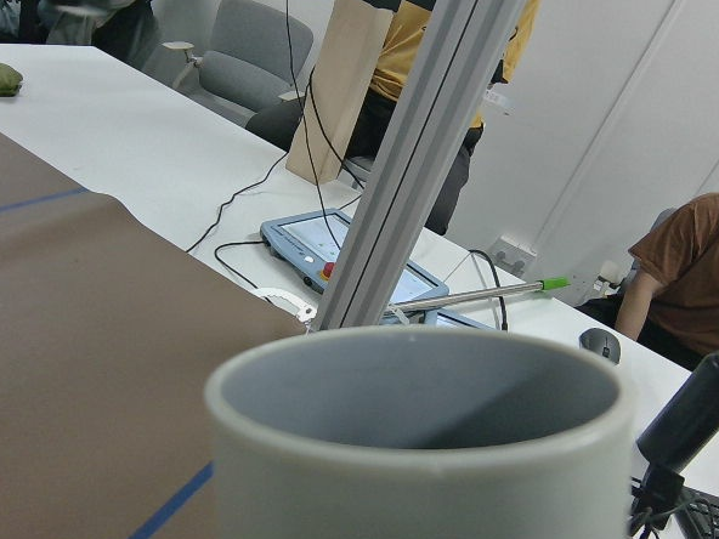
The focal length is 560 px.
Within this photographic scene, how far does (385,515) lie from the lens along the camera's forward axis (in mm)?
86

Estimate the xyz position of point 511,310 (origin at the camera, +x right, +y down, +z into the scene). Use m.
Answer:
(0.296, 0.079, 1.091)

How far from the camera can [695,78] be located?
2.01 m

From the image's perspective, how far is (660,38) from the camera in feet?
6.56

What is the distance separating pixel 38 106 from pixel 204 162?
1.135 feet

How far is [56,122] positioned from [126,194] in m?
0.29

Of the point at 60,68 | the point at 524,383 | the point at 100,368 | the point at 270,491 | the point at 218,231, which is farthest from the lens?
the point at 60,68

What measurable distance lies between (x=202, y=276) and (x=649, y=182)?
6.783ft

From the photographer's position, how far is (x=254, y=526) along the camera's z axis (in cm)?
9.7

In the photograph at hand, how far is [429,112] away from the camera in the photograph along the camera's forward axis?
472 millimetres

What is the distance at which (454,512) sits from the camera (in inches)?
3.36

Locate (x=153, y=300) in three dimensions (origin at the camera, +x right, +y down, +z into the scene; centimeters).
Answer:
(-21.8, 3.3, 59.4)

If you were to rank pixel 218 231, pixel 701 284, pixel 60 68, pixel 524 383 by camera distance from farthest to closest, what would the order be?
pixel 701 284 > pixel 60 68 > pixel 218 231 > pixel 524 383

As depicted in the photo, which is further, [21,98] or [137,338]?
[21,98]

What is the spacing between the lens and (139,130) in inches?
47.08

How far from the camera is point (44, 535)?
366 mm

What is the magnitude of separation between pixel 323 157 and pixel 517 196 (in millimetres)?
1379

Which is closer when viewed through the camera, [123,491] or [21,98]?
[123,491]

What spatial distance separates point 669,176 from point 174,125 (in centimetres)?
185.7

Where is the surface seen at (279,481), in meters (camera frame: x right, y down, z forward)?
(-0.013, 0.034, 0.091)

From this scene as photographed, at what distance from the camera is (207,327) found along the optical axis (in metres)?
0.59

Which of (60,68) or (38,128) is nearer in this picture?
(38,128)

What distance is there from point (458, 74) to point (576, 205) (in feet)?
6.73
